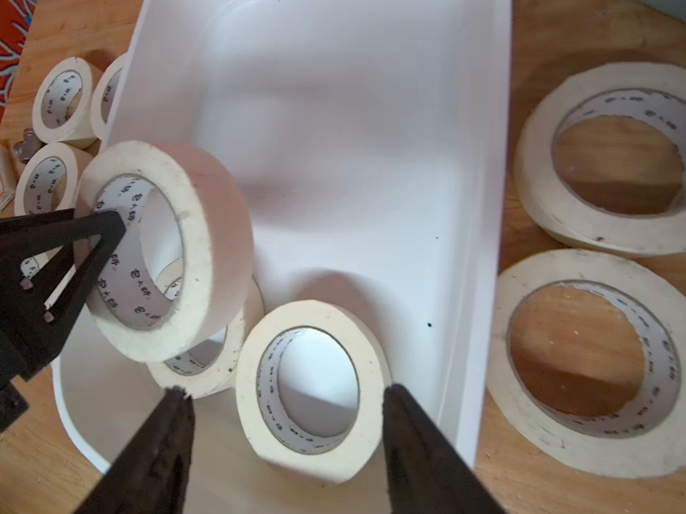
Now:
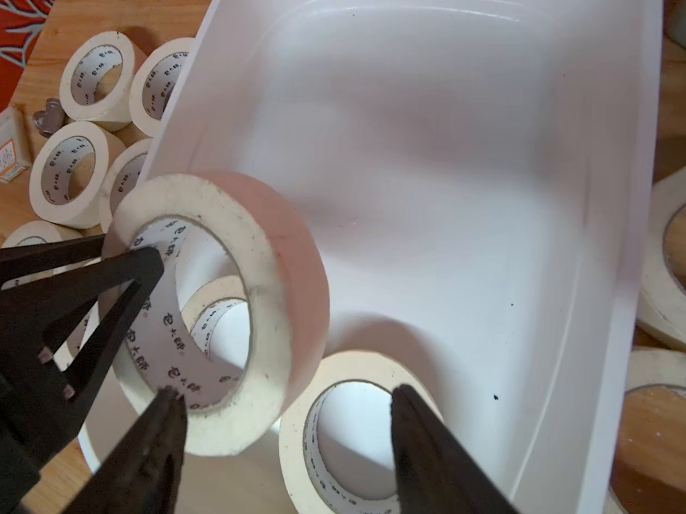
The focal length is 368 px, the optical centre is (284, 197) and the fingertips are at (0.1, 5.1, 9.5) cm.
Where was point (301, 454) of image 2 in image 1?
[255, 401]
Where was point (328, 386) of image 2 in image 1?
[278, 333]
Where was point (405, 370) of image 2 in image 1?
[347, 313]
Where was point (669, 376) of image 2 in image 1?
[565, 273]
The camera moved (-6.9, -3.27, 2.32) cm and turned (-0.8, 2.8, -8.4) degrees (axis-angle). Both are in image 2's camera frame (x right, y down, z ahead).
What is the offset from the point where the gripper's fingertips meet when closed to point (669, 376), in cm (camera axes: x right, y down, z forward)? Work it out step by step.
Match in image 1: (565, 273)
Lens distortion: small
Without the rotation = (565, 273) rotated by (0.8, -2.8, 8.4) degrees = (524, 303)
Parallax in x = 524 - 669 = -145 px
Pixels from centre = 524 - 284 = 240 px
Depth = (focal length * move right - pixels from centre * move ahead) / parallax = (368 * (-6.9) - 240 * 2.32) / (-145) = (-2539.2 - 556.8) / (-145) = -3096 / (-145) = 21.4 cm
Right of the camera: about 22.5 cm
Down from the camera: about 9.8 cm
Offset = (right, down, depth) - fingertips = (22.5, 9.8, 21.4) - (0.1, 5.1, 9.5) = (22.4, 4.7, 11.9) cm
Between the fingers? no
